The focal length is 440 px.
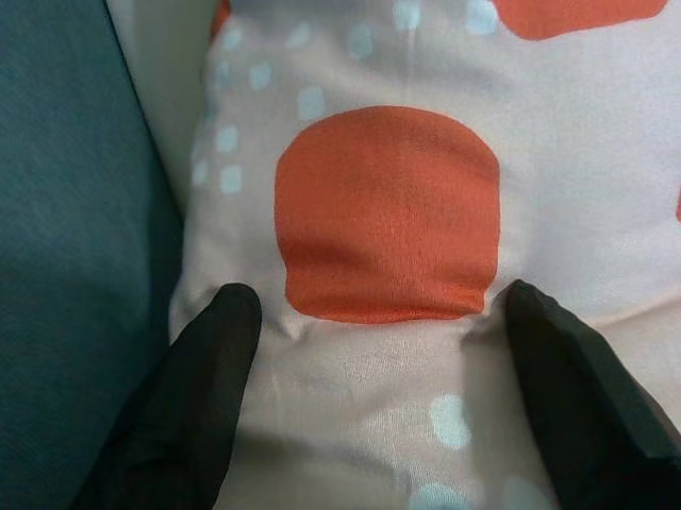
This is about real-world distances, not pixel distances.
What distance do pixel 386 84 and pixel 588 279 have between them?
6.9 cm

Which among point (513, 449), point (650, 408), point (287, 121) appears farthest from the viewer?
point (287, 121)

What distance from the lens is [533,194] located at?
0.10 metres

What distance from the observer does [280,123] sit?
0.11 metres

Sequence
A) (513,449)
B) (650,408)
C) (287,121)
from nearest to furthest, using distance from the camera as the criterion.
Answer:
1. (650,408)
2. (513,449)
3. (287,121)

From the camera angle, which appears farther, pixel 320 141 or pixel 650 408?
pixel 320 141

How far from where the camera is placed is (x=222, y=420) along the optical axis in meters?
0.08

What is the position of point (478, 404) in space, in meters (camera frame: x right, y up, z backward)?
(0.029, -0.032, -0.091)

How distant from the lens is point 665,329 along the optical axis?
10.9cm

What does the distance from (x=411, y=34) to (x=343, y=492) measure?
0.317 ft

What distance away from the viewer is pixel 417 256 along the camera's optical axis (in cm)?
9.6

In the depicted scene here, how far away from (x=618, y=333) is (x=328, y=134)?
8.9 cm

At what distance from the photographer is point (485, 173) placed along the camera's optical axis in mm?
99

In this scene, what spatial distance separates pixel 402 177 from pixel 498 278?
0.107 ft

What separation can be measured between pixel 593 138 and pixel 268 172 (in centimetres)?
7.8

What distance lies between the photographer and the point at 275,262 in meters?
0.10

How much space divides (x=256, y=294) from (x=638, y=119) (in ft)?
0.33

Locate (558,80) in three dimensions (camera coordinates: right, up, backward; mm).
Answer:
(50, 40, -100)

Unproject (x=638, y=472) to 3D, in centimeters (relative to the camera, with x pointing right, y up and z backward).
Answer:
(4.2, -3.1, -6.1)

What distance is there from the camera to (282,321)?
103mm

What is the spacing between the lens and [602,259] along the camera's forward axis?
107 millimetres

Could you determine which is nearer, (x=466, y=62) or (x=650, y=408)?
(x=650, y=408)
